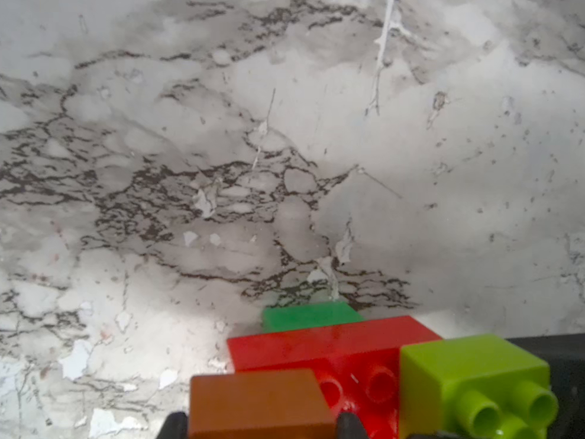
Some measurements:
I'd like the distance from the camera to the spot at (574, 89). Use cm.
17.8 cm or so.

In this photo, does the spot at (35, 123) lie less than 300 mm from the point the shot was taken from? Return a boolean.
true

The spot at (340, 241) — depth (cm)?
15.5 cm.

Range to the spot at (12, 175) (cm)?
11.9 cm, roughly.

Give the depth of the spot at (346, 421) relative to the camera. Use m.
About 0.088 m.

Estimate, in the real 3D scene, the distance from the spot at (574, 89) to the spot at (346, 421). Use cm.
~16.6 cm

